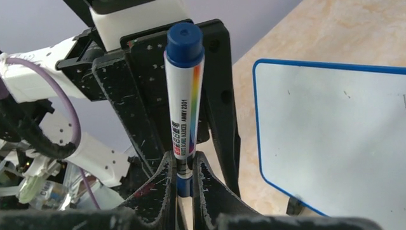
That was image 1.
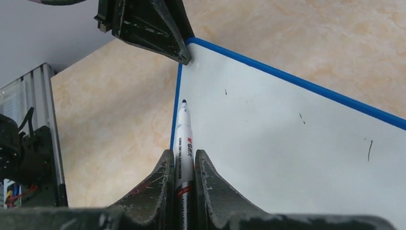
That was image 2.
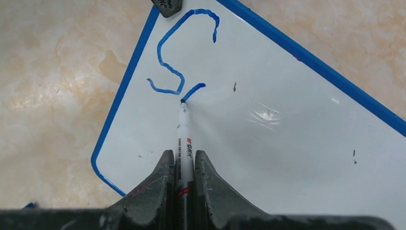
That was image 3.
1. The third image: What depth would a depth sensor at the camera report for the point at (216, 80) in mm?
Looking through the camera, the point at (216, 80) is about 180 mm away.
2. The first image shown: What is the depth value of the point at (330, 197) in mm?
The point at (330, 197) lies at roughly 358 mm from the camera.
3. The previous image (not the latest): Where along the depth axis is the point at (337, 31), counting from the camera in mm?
The camera is separated from the point at (337, 31) by 481 mm.
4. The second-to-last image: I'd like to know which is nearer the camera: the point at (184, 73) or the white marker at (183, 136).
Comparing the point at (184, 73) with the white marker at (183, 136), the nearer to the camera is the white marker at (183, 136).
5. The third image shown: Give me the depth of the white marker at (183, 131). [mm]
The camera is separated from the white marker at (183, 131) by 160 mm.
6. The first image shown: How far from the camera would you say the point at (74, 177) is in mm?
From where the picture was taken, the point at (74, 177) is about 1083 mm away.
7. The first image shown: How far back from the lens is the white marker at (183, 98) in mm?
The distance between the lens and the white marker at (183, 98) is 84 mm.
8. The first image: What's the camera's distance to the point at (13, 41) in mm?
The camera sees the point at (13, 41) at a depth of 674 mm.
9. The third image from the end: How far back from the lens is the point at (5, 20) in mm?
The estimated depth of the point at (5, 20) from the camera is 646 mm.
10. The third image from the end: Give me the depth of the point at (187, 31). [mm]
The camera sees the point at (187, 31) at a depth of 72 mm.
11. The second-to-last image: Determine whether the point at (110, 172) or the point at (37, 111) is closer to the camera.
In the depth comparison of the point at (110, 172) and the point at (37, 111), the closer one is the point at (110, 172).
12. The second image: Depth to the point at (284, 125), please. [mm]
In camera coordinates, the point at (284, 125) has a depth of 267 mm.
